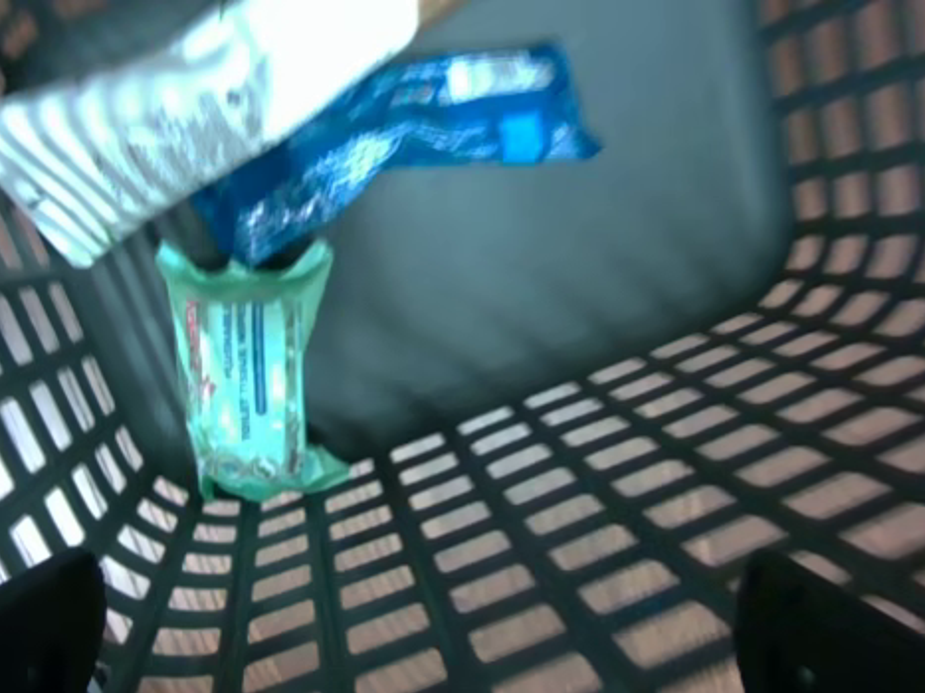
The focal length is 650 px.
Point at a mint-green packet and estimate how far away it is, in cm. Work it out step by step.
Pixel: (242, 313)
Opposite edges: (245, 268), (262, 499)
Apparent span = sqrt((262 - 245)^2 + (499 - 268)^2) = 232 px
Actual span: about 10.7 cm
Distance = focal length * actual span / apparent span = 650 * 10.7 / 232 = 30.0 cm
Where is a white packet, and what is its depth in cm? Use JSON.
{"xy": [102, 145], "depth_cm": 25.7}
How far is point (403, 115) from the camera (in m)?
0.280
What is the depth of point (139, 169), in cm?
26.5
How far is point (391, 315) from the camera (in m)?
0.329
